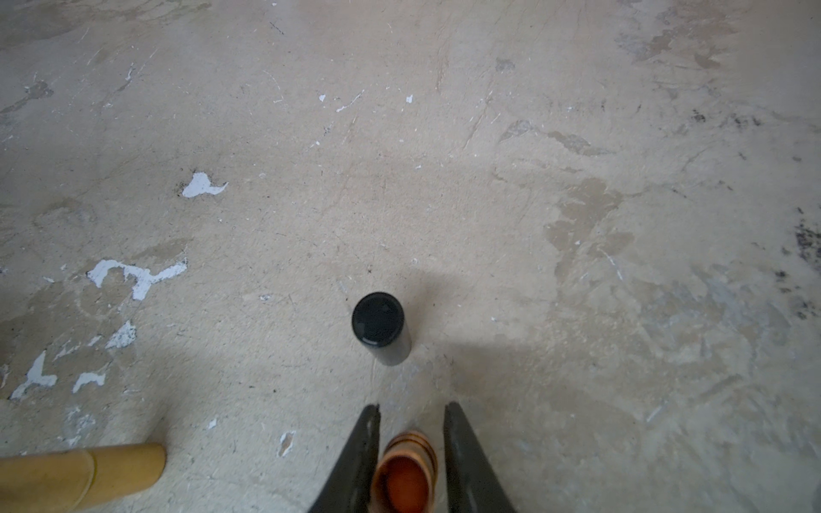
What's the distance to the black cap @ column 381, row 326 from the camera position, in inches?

4.2

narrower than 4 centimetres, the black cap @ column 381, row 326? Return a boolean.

true

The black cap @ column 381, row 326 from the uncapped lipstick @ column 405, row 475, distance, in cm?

4.3

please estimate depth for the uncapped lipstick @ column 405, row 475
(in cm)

8.4

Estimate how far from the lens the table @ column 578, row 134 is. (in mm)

202

